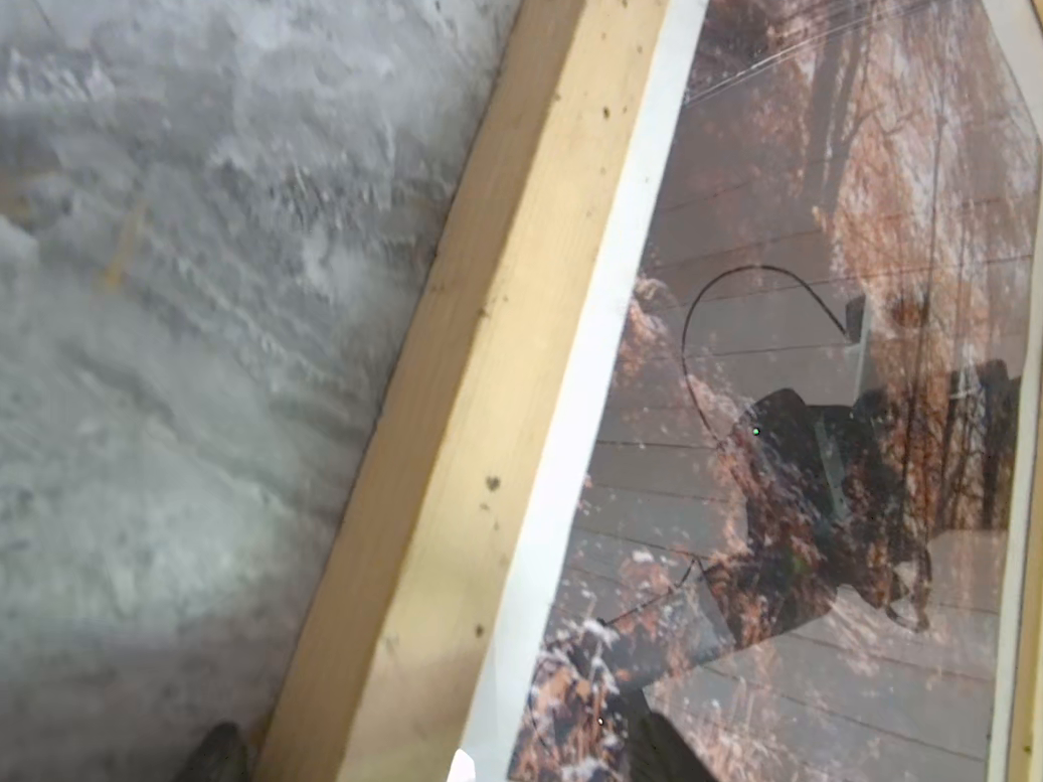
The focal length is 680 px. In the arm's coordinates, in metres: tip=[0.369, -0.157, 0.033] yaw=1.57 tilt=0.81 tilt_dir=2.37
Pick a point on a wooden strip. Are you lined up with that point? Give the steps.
Wooden strip: pixel (368, 722)
Where the gripper would land if it went straight down: (423, 756)
Gap right in the image: about -0.009 m
Gap up in the image: about 0.007 m
Image right, in the arm's axes = (cos(yaw), sin(yaw)) = (cos(1.57), sin(1.57)) = (0.001, 1.000)
Image up, in the arm's axes = (-sin(yaw), cos(yaw)) = (-1.000, 0.001)
Move = gap right * image right + gap up * image up = -0.009 * (0.001, 1.000) + 0.007 * (-1.000, 0.001) = (-0.007, -0.009) m
New position = tip + move = (0.369, -0.157) + (-0.007, -0.009) = (0.362, -0.166) m
Length of the move = sqrt((-0.007)^2 + (-0.009)^2) = 0.011 m
Lined up (within 0.02 m)? 0.011 < 0.02, so yes
